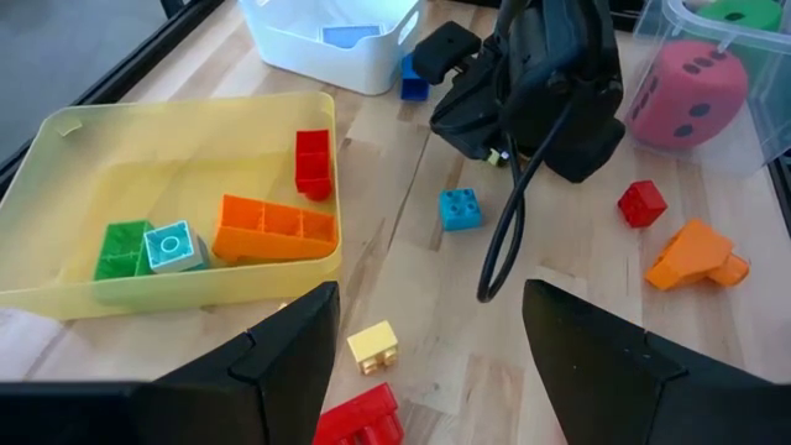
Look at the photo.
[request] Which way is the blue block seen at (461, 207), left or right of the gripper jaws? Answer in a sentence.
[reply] In this image, the blue block seen at (461, 207) sits on the gripper's right.
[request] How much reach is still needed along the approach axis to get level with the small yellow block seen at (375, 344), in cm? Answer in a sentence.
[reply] Depth-wise, along the approach, the small yellow block seen at (375, 344) lies in front of the fingers by 14.1 centimeters.
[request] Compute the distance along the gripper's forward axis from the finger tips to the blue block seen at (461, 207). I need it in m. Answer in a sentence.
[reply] Counting only the direction the gripper points, the blue block seen at (461, 207) is ahead of the jaw tips by 0.255 meters.
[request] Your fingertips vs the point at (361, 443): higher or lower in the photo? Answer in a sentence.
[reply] In the photo, the fingertips appear higher than the point at (361, 443).
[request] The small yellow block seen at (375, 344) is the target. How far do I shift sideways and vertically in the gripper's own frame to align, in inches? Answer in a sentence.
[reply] The sideways and vertical offset from the gripper's axis to the small yellow block seen at (375, 344) is 1.1 inches to the left and 4.7 inches down.
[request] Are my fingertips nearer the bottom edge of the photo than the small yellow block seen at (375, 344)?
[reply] No.
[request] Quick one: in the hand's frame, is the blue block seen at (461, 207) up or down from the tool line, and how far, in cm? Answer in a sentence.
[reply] The TCP, moving up or down in the gripper frame to center on the blue block seen at (461, 207), needs to go 5.3 centimeters down.
